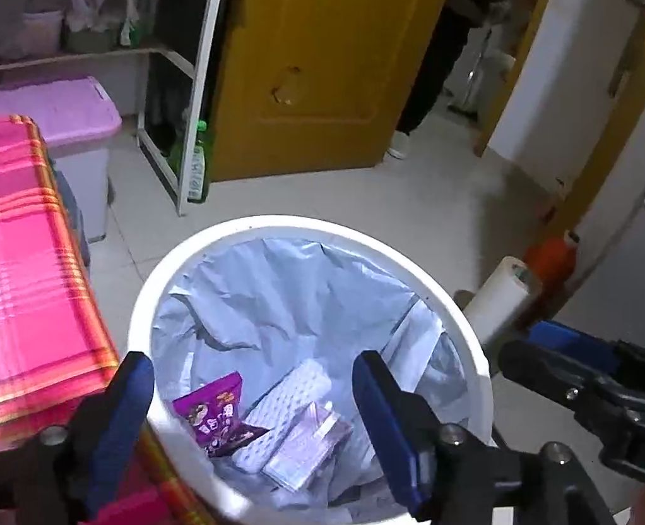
The surface at (x=389, y=50) and the surface at (x=468, y=331): which one is nearer to the camera? -> surface at (x=468, y=331)
From the camera's point of view, is the surface at (x=315, y=407) or the surface at (x=466, y=19) farther away? -> surface at (x=466, y=19)
Tell me the distance from the viewpoint to the surface at (x=209, y=317). Report lengths in inches. -> 11.4
Give an estimate of the distance between the surface at (x=468, y=331) and the surface at (x=209, y=317). Report lengths in inches. -> 8.0
Give me the range from the camera to the surface at (x=301, y=268). Report lengths in inches. -> 12.8
